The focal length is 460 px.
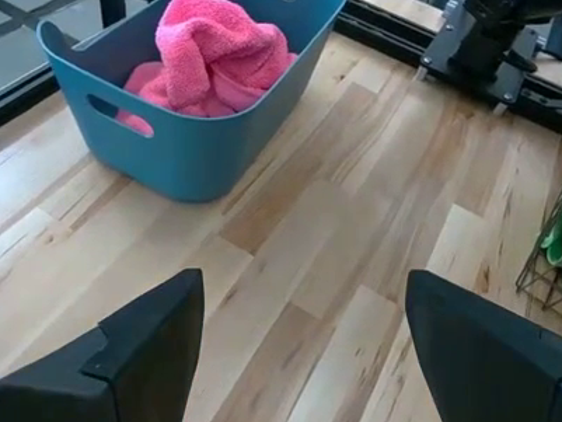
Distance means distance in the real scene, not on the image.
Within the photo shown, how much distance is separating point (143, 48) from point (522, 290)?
44.2cm

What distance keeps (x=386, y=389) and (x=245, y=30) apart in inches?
12.60

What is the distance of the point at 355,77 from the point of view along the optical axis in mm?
584

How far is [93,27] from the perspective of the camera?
2077 millimetres

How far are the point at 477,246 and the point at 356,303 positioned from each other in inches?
5.84

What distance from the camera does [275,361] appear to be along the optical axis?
340 millimetres

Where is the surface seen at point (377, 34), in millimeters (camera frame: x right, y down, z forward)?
(133, -243, 627)

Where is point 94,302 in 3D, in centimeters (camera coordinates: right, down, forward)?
(-14.3, 7.0, 34.2)

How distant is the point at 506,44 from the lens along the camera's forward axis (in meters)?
0.56

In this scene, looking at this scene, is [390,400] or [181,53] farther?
[181,53]

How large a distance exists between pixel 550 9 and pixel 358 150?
0.854ft

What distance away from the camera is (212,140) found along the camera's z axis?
0.33 meters

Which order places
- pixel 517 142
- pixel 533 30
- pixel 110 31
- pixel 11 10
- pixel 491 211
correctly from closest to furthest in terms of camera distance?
pixel 110 31 → pixel 491 211 → pixel 517 142 → pixel 533 30 → pixel 11 10

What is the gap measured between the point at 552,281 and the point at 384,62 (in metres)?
0.35

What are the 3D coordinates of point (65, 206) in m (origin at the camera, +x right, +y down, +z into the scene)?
(-0.188, -0.004, 0.389)

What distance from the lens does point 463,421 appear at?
82 mm

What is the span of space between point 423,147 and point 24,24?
2.12 meters

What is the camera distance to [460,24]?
0.66 meters

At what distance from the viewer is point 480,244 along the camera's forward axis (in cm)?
44.6

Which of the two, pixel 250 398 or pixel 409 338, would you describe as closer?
pixel 250 398

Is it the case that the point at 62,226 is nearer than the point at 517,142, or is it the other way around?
the point at 62,226

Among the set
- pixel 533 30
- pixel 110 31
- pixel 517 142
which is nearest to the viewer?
pixel 110 31

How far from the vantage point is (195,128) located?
31.6 centimetres
